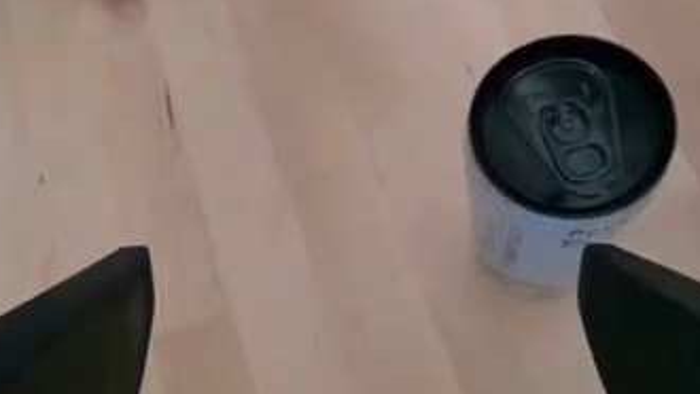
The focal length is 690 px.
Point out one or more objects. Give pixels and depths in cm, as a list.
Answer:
- white can (571,151): 19.2 cm

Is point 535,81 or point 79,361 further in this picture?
point 535,81

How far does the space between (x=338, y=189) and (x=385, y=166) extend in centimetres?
2.7

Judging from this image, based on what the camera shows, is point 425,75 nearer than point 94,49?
Yes

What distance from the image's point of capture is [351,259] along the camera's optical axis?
1.155 ft

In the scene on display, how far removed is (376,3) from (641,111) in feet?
0.73

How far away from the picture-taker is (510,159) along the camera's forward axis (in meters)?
0.19

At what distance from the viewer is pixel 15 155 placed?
0.40m

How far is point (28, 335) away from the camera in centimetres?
7.1

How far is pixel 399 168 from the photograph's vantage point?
1.182 ft

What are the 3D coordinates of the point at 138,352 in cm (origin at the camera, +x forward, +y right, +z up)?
(9.7, -3.0, -2.2)

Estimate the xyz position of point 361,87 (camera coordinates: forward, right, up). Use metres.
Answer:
(0.376, 0.006, 0.060)

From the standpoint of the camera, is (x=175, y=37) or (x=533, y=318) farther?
(x=175, y=37)

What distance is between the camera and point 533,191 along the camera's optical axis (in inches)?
7.52

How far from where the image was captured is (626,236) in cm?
33.3

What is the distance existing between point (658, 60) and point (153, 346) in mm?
295

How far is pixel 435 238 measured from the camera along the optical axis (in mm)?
347

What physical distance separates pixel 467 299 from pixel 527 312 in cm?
2.8
